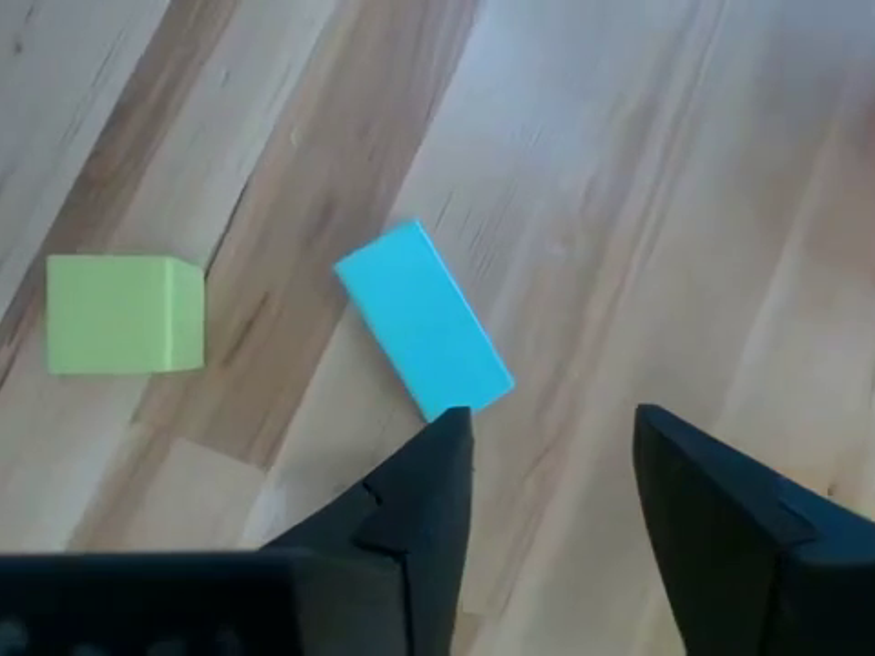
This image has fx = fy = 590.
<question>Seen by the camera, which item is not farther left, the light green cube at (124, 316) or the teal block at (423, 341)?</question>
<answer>the teal block</answer>
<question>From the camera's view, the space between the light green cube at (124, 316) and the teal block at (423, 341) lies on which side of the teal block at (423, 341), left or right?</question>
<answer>left</answer>
